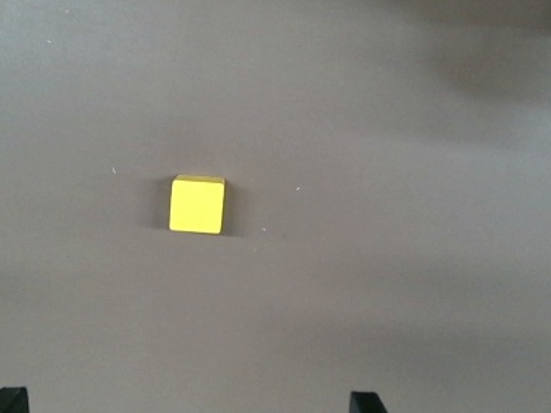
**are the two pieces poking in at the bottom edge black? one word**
Yes

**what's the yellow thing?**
A cube-shaped block

**What distance is there between the spot at (169, 9) and the block at (197, 207)?**
The spot at (169, 9) and the block at (197, 207) are 7.9 in apart.

**Please determine how far apart the spot at (391, 262) and the spot at (179, 334) are.**
The straight-line distance between the spot at (391, 262) and the spot at (179, 334) is 9.5 in.

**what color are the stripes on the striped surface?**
The surface has no stripes, it's a plain greyish brown.

**Estimate how far from the lens the block at (197, 207) is.**
As far as I can tell, the block at (197, 207) is 20.4 in from the camera.

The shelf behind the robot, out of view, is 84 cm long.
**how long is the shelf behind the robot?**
The shelf behind the robot is 84 cm long.

